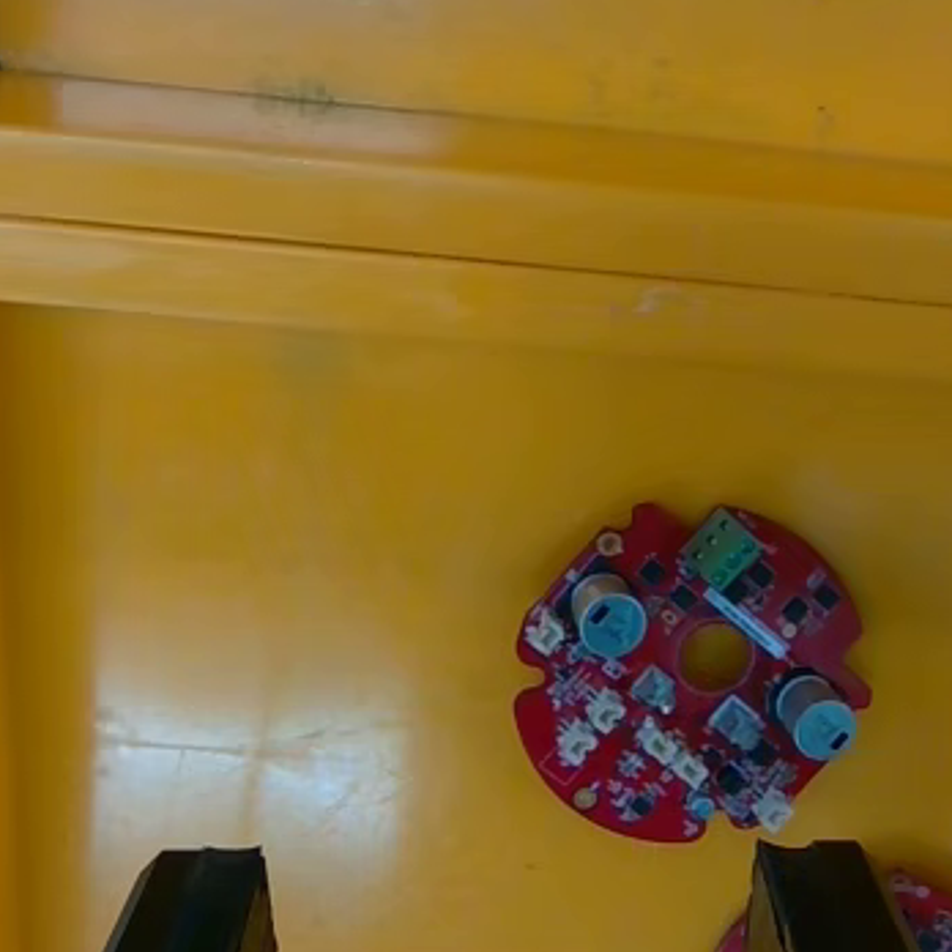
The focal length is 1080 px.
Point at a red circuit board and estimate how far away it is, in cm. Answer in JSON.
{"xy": [638, 742], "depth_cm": 27.5}
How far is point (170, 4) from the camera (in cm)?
23.5
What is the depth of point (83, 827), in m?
0.30
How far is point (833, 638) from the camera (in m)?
0.28
